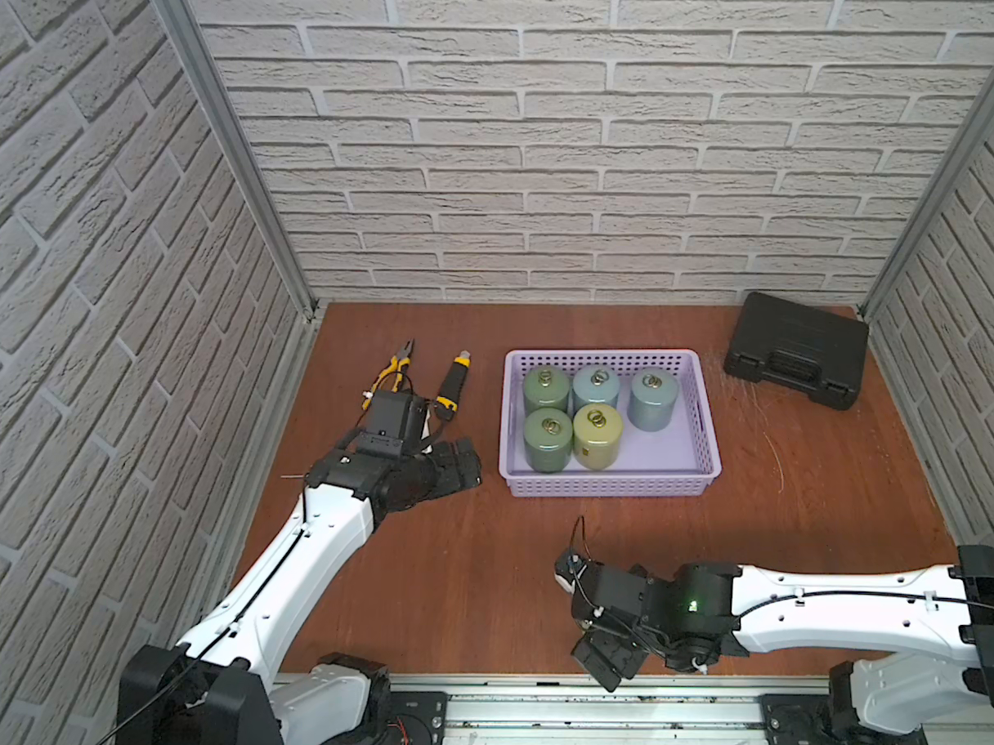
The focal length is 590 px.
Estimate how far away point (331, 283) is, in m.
1.233
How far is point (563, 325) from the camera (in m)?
1.207
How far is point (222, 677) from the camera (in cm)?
41.4
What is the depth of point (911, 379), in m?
1.137
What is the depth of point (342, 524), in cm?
52.9
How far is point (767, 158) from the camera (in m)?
1.012
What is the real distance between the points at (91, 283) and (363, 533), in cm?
45.9
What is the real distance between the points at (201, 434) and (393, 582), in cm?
37.5
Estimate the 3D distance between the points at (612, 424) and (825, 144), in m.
0.589
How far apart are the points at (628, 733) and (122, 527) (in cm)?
69.4
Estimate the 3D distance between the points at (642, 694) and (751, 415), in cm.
50.5
